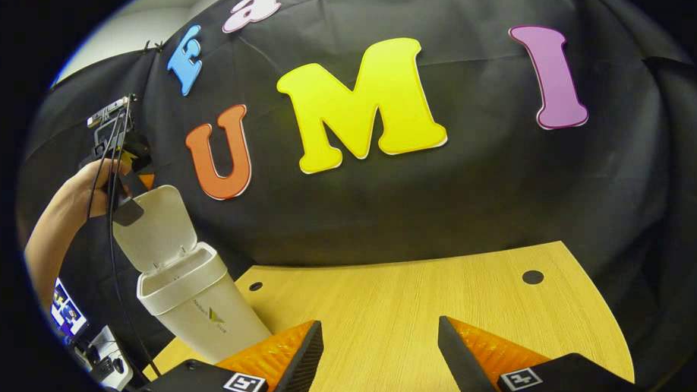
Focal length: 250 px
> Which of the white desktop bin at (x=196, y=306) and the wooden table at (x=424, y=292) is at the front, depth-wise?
The white desktop bin.
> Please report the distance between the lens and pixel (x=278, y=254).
75.7 cm.
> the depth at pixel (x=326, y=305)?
54.5 cm.
